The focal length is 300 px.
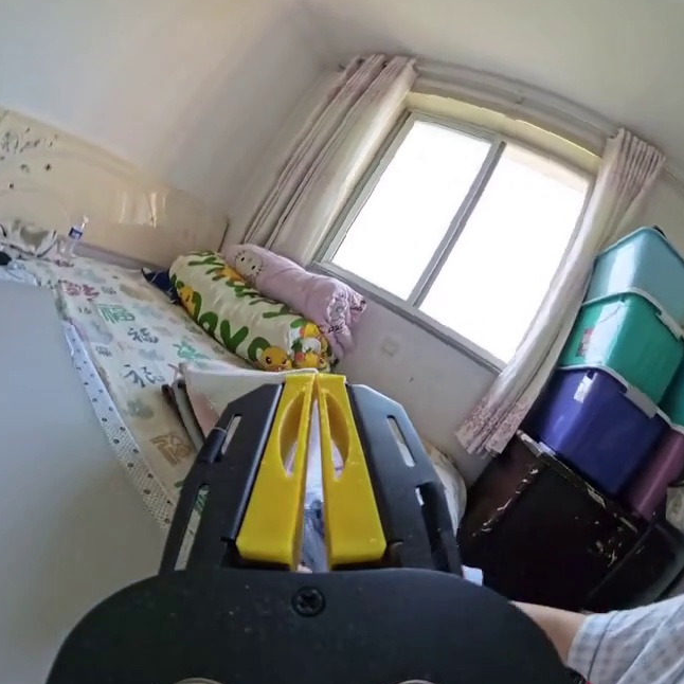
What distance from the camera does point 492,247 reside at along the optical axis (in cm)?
168.2

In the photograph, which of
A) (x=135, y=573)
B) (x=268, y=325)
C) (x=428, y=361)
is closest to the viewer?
(x=135, y=573)

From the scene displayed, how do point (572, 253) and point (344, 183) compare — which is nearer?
point (572, 253)

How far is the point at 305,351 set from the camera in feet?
4.299

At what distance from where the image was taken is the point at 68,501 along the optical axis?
9.90 inches

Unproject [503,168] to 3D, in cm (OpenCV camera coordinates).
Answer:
(110.6, -118.5, 168.5)

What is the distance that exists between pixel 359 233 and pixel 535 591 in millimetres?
2183

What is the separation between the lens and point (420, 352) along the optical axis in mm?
1600

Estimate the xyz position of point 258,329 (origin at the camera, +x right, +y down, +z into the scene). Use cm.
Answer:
(-34.4, -5.4, 120.3)

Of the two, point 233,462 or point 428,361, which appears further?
point 428,361

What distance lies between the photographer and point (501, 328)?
1631mm

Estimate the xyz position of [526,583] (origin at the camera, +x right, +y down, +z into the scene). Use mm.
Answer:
(645, 780, 673)

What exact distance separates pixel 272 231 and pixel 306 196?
0.331 m

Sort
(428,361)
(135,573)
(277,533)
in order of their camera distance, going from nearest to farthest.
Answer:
(277,533) < (135,573) < (428,361)

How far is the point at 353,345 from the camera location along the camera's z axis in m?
1.685

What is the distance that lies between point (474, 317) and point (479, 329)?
0.080 m

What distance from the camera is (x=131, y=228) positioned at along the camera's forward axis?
1541 millimetres

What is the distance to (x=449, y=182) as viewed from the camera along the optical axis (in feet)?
5.960

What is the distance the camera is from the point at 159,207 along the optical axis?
165.2cm

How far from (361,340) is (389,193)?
3.649 feet

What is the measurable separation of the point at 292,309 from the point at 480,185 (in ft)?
4.857

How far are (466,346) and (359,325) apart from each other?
0.612 meters
